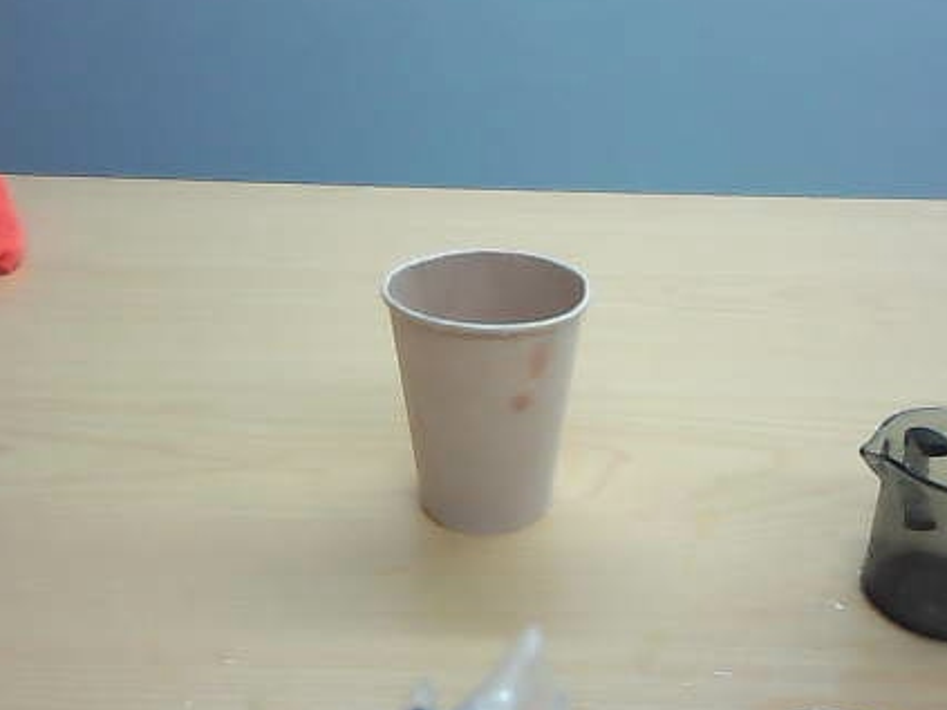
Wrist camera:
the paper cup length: 11.2 cm
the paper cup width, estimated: 6.0 cm
